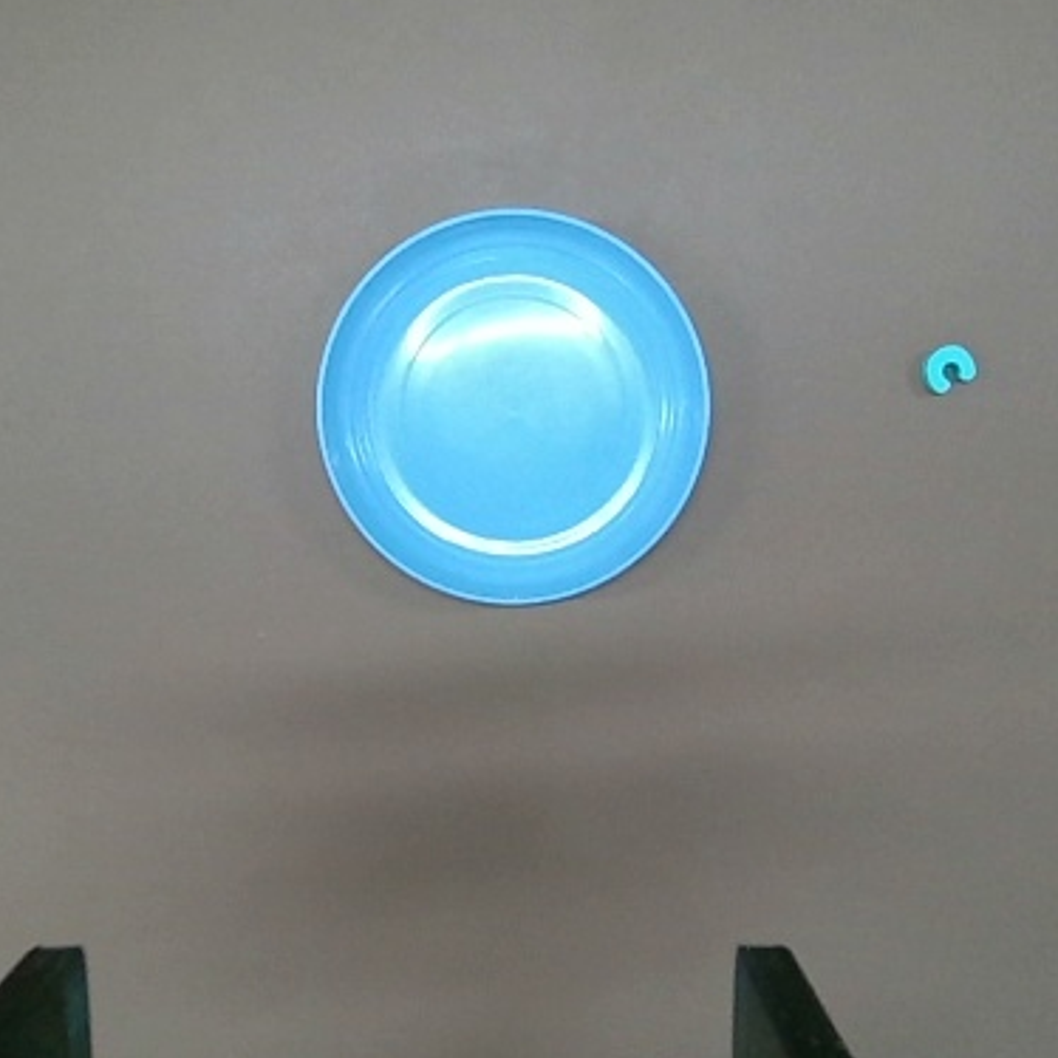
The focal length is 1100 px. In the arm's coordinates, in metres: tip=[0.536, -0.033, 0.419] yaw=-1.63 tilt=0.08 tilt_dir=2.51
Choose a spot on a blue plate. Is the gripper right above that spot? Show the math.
Blue plate: pixel (516, 371)
Going straight down, the gripper lands at: (500, 549)
Error right in the picture ≈ 0.010 m
Error up in the picture ≈ 0.092 m
Picture right, in the arm's axes = (cos(yaw), sin(yaw)) = (cos(-1.63), sin(-1.63)) = (-0.059, -0.998)
Picture up, in the arm's axes = (-sin(yaw), cos(yaw)) = (0.998, -0.059)
Move = error right × picture right + error up × picture up = 0.010 × (-0.059, -0.998) + 0.092 × (0.998, -0.059) = (0.091, -0.015) m
Goal = tip + move = (0.536, -0.033) + (0.091, -0.015) = (0.627, -0.048) m
Distance to move = √(0.091² + (-0.015)²) = 0.092 m
Lined up (within 0.02 m)? 0.092 ≥ 0.02, so no
